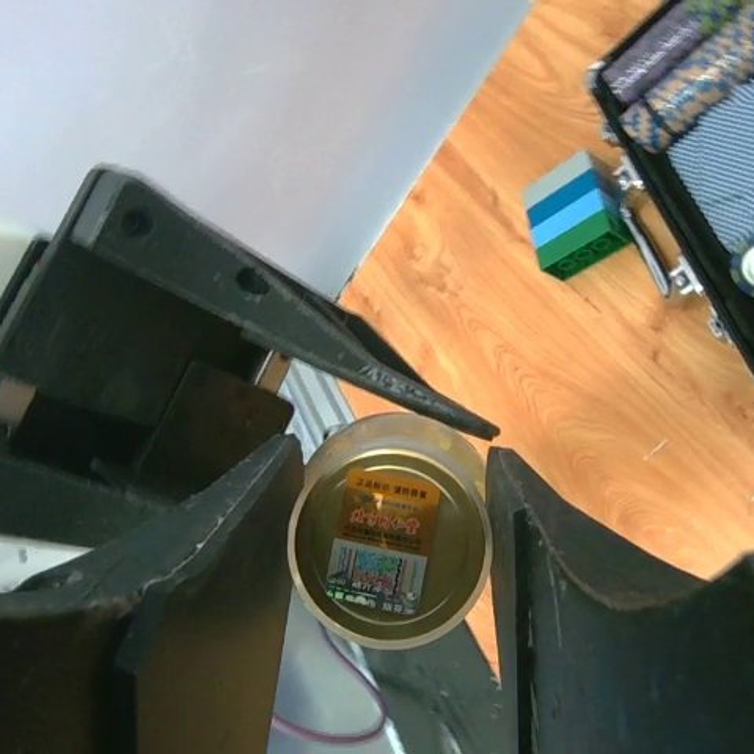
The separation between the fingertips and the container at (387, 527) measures 1in.
